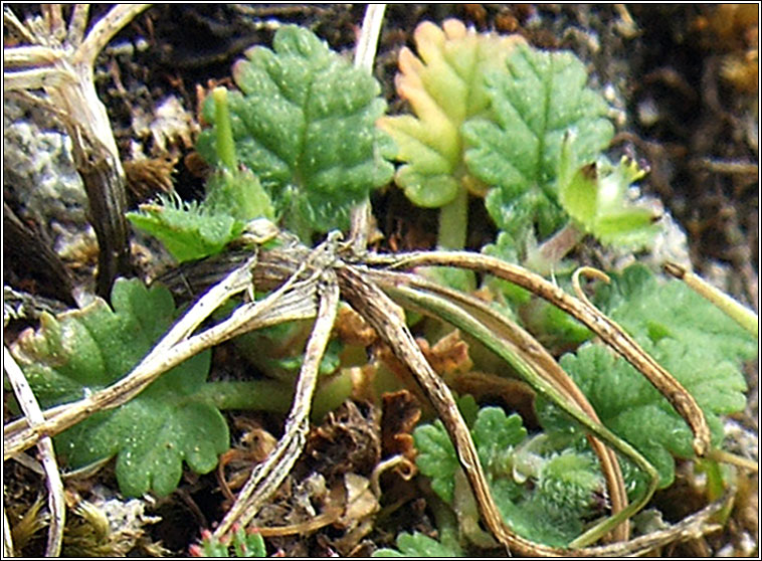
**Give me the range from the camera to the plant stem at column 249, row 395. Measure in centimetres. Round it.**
Looks like 10 centimetres.

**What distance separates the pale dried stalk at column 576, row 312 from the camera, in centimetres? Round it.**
It's roughly 9 centimetres from the lens.

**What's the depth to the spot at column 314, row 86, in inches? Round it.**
4 inches.

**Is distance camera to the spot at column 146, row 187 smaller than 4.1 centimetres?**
no

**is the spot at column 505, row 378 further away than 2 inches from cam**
yes

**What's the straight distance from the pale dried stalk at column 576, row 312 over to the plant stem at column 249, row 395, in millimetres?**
21 millimetres or so.

